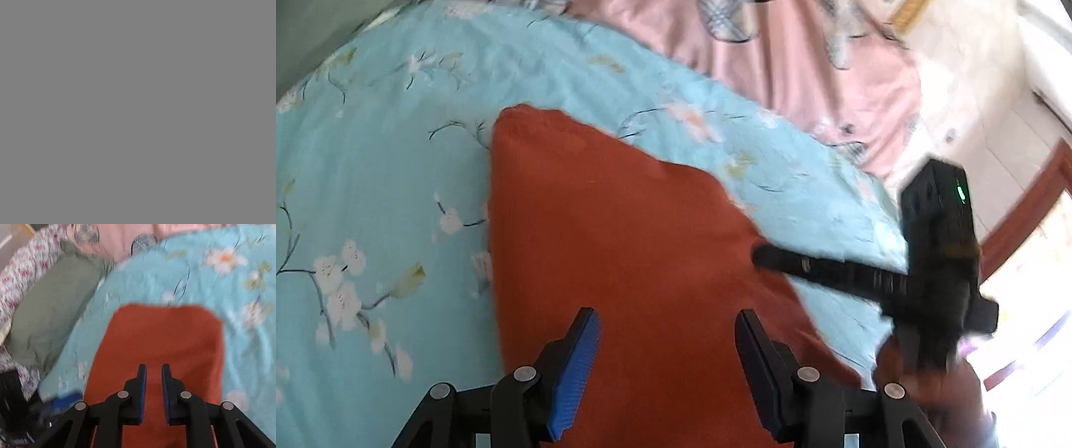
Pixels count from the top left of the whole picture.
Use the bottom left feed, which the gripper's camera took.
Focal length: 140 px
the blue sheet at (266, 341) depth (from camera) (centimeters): 13
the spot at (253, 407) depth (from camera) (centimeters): 11
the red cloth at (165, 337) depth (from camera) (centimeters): 20
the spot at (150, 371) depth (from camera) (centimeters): 18
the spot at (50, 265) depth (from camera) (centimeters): 54
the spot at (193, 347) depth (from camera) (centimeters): 17
